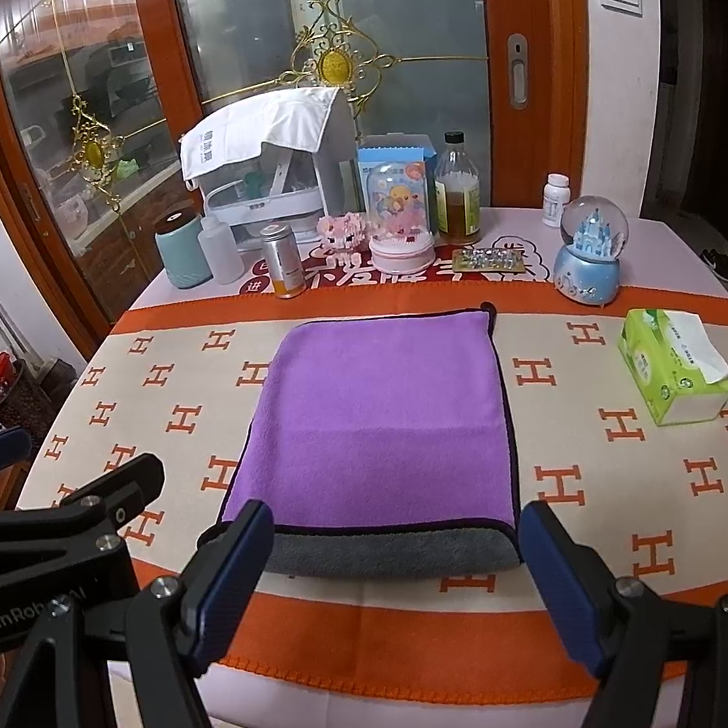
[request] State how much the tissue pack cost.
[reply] Can't tell from the photo.
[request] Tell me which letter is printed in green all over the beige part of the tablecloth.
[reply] The letters are orange, not green: H.
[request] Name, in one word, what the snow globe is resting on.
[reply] Table
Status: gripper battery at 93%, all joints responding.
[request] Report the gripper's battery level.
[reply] The gripper's battery is at 93%.
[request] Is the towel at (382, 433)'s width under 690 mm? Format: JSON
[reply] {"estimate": true}
